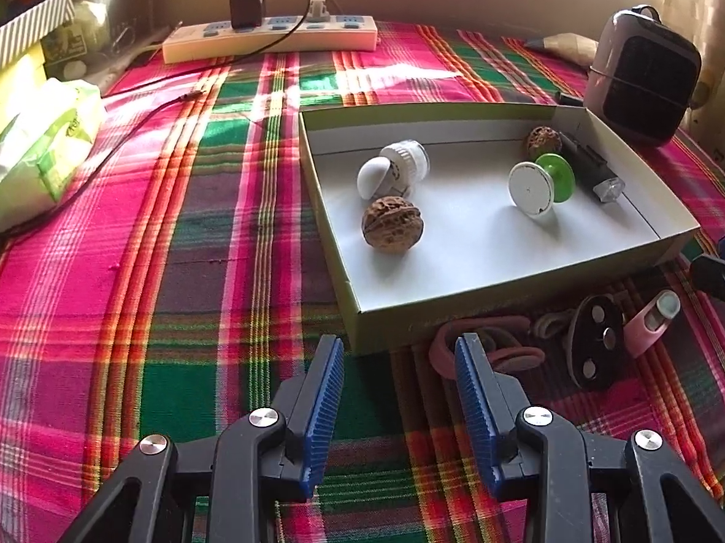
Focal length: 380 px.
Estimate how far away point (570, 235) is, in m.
0.221
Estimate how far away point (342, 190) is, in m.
0.219
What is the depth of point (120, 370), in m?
0.131
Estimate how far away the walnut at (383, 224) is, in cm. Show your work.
True size ≈ 3.0 cm
Edge pixels: (362, 224), (423, 224)
Size in the image = 423 - 362 = 61 px
Depth = focal length * true size / size in the image = 380 * 3.0 / 61 = 18.7 cm
